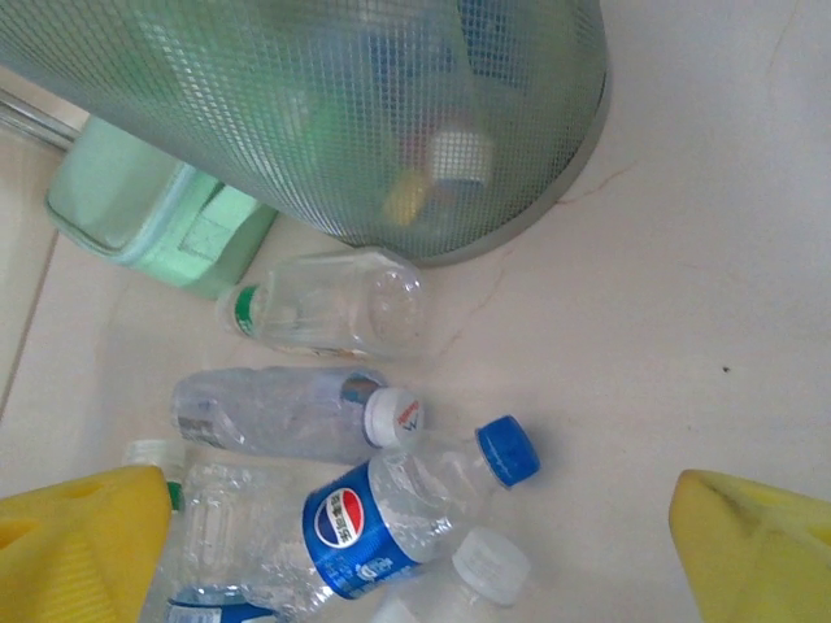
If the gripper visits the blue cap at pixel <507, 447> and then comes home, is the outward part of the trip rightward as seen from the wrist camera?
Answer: Yes.
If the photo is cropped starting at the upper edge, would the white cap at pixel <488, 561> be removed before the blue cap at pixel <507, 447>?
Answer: No.
